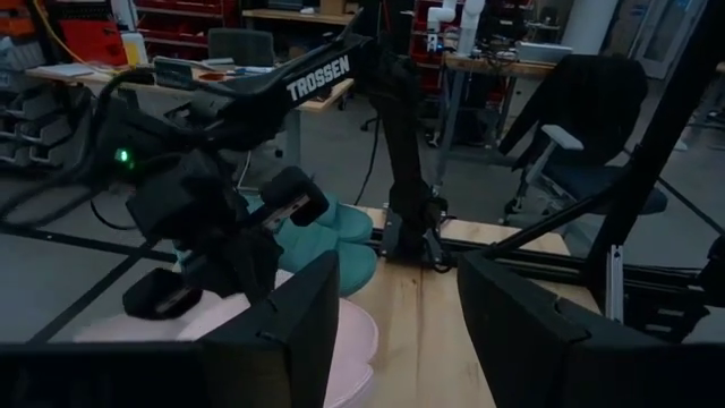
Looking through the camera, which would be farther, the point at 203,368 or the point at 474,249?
the point at 474,249

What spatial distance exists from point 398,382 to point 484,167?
2823 mm

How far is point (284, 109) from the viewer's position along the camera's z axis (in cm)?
38.8

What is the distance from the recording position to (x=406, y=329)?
0.615 meters

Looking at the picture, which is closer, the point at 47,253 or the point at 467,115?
the point at 47,253

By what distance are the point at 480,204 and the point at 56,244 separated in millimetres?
2614

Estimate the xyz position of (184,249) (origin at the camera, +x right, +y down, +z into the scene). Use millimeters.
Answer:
(-153, 36, 309)

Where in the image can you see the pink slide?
(344,339)

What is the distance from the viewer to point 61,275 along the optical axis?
183.4cm

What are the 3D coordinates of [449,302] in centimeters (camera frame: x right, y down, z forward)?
(15.5, 17.4, 67.7)

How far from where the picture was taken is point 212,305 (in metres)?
0.357

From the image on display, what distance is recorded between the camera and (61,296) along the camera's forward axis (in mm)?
1720

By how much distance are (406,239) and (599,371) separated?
717 millimetres

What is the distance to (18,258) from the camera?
1.913m

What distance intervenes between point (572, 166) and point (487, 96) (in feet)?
3.902

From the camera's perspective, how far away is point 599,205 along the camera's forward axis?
2.140 ft

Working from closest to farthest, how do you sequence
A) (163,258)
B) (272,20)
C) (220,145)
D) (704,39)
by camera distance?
(220,145) < (704,39) < (163,258) < (272,20)

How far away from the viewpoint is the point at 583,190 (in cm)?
177.8
